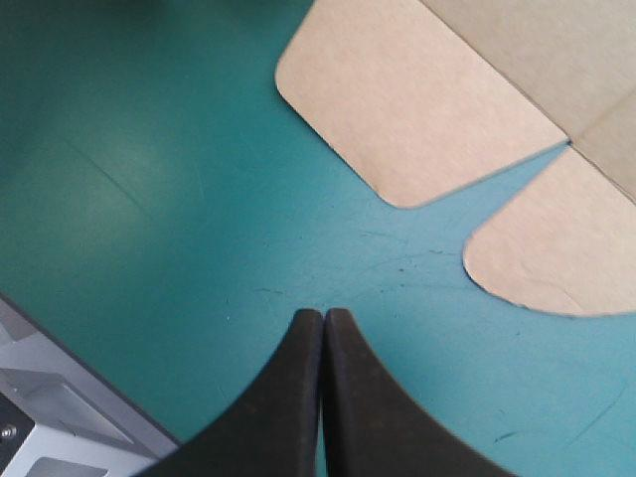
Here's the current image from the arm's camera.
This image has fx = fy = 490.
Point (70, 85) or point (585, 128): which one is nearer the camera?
Point (585, 128)
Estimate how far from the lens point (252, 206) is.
29cm
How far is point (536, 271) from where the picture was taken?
26cm
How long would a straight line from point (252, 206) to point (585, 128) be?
18cm
